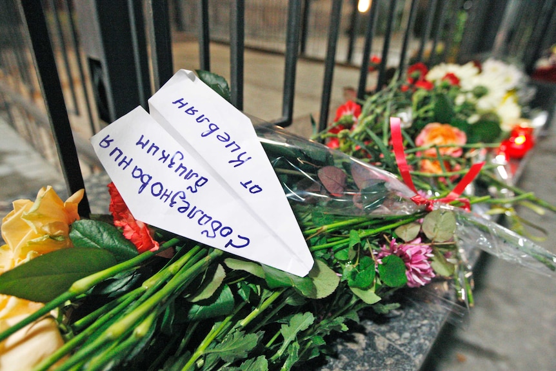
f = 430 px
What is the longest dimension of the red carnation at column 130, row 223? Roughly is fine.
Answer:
I'd guess 7 centimetres.
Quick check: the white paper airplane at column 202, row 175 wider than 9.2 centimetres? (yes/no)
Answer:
yes
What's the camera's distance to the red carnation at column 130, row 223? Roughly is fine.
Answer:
The camera is 40 centimetres from the red carnation at column 130, row 223.
